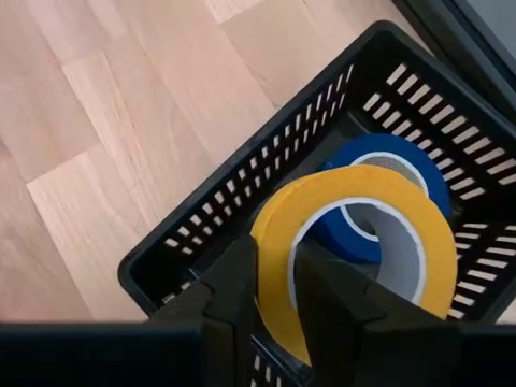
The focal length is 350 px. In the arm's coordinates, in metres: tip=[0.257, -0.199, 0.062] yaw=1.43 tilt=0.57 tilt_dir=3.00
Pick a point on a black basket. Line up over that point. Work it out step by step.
Black basket: pixel (223, 232)
Spot straight below the gripper: (277, 251)
Error right in the image ≈ -0.020 m
Error up in the image ≈ 0.012 m
Image right, in the arm's axes = (cos(yaw), sin(yaw)) = (cos(1.43), sin(1.43)) = (0.140, 0.990)
Image up, in the arm's axes = (-sin(yaw), cos(yaw)) = (-0.990, 0.140)
Move = error right × image right + error up × image up = -0.020 × (0.140, 0.990) + 0.012 × (-0.990, 0.140) = (-0.015, -0.018) m
New position = tip + move = (0.257, -0.199) + (-0.015, -0.018) = (0.242, -0.217) m
Distance to move = √((-0.015)² + (-0.018)²) = 0.023 m
Lined up before moving (within 0.02 m)? 0.023 ≥ 0.02, so no
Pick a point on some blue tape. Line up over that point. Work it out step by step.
Blue tape: pixel (387, 144)
Spot straight below the gripper: (277, 251)
Error right in the image ≈ 0.055 m
Error up in the image ≈ 0.049 m
Image right, in the arm's axes = (cos(yaw), sin(yaw)) = (cos(1.43), sin(1.43)) = (0.140, 0.990)
Image up, in the arm's axes = (-sin(yaw), cos(yaw)) = (-0.990, 0.140)
Move = error right × image right + error up × image up = 0.055 × (0.140, 0.990) + 0.049 × (-0.990, 0.140) = (-0.041, 0.061) m
New position = tip + move = (0.257, -0.199) + (-0.041, 0.061) = (0.216, -0.138) m
Distance to move = √((-0.041)² + 0.061²) = 0.073 m
Lined up before moving (within 0.02 m)? 0.073 ≥ 0.02, so no
